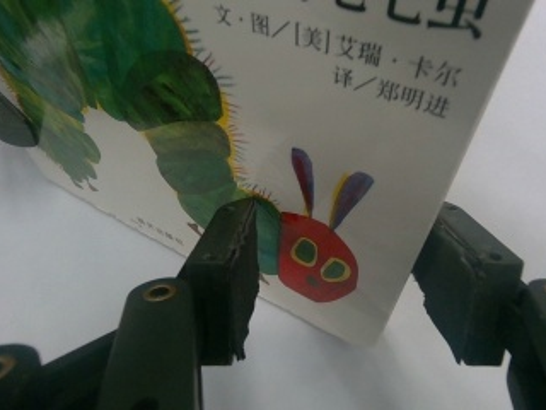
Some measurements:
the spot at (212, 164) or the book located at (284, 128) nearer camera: book located at (284, 128)
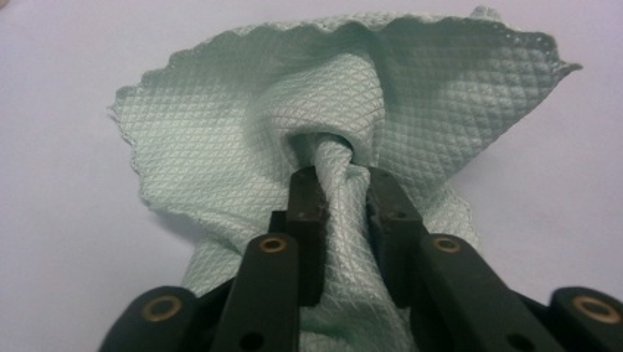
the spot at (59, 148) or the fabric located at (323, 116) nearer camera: fabric located at (323, 116)
